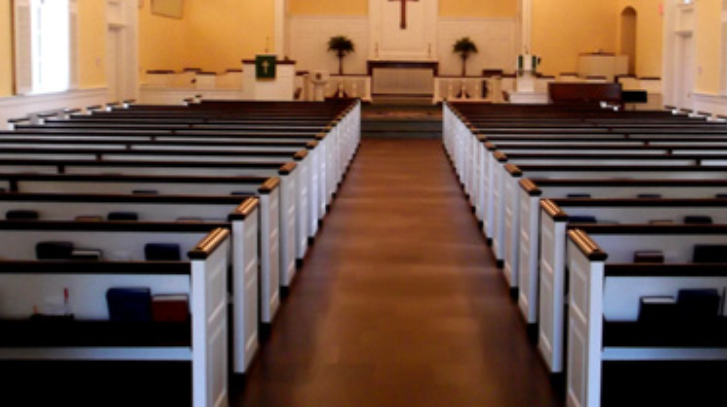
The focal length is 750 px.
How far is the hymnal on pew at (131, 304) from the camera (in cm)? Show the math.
Edge pixels: (107, 304), (152, 304)
Physical size ≈ 18.3 cm
Size in the image = 152 - 107 = 45 px
Distance = focal length × physical size / size in the image = 750 × 18.3 / 45 = 305.0 cm
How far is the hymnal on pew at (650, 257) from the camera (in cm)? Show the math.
Edge pixels: (633, 256), (664, 257)
Physical size ≈ 14.7 cm
Size in the image = √((664 - 633)² + (257 - 256)²) = 31 px
Distance = focal length × physical size / size in the image = 750 × 14.7 / 31 = 355.6 cm
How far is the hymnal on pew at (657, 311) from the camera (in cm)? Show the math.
Edge pixels: (638, 310), (677, 310)
Physical size ≈ 16.1 cm
Size in the image = 677 - 638 = 39 px
Distance = focal length × physical size / size in the image = 750 × 16.1 / 39 = 309.6 cm
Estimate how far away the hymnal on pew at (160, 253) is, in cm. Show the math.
Edge pixels: (144, 251), (180, 252)
Physical size ≈ 16.9 cm
Size in the image = √((180 - 144)² + (252 - 251)²) = 36 px
Distance = focal length × physical size / size in the image = 750 × 16.9 / 36 = 352.1 cm
